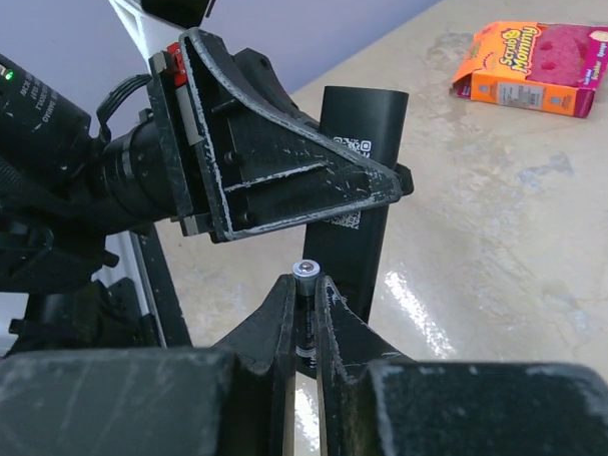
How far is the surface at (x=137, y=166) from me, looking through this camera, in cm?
Approximately 21.2 cm.
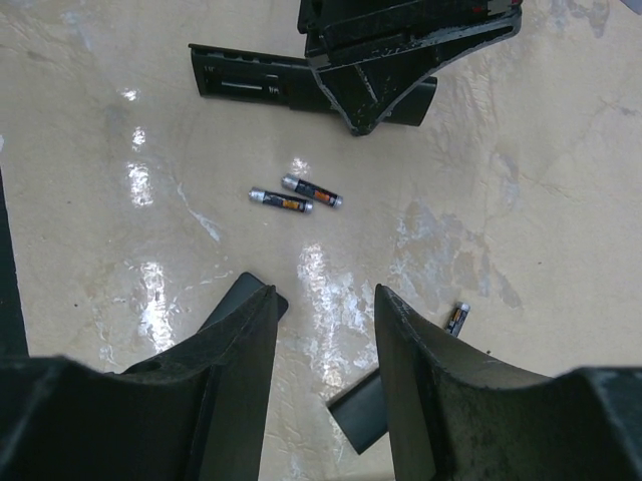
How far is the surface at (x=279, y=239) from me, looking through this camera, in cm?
Approximately 27.0 cm.
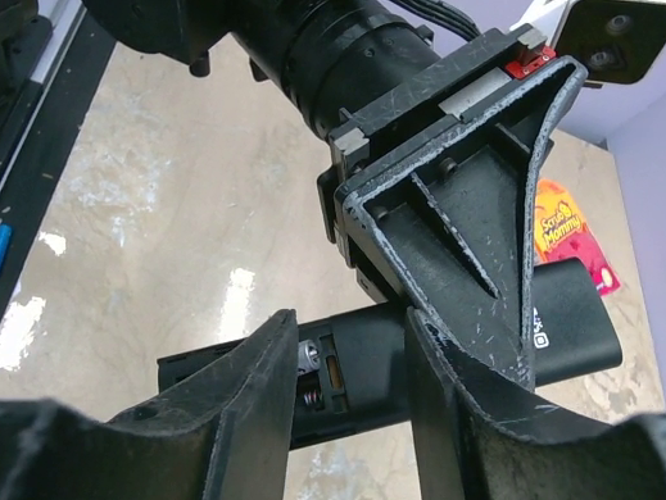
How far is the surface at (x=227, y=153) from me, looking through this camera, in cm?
Approximately 50.3 cm.
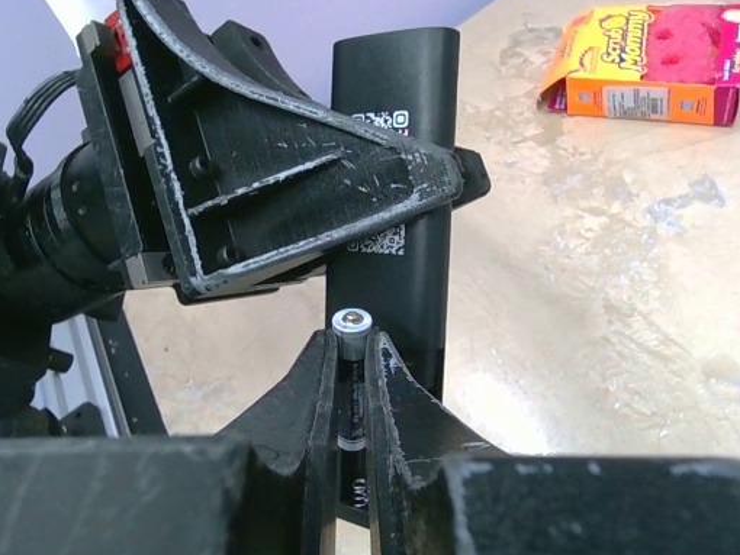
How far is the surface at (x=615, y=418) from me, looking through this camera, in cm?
Approximately 36.4 cm.
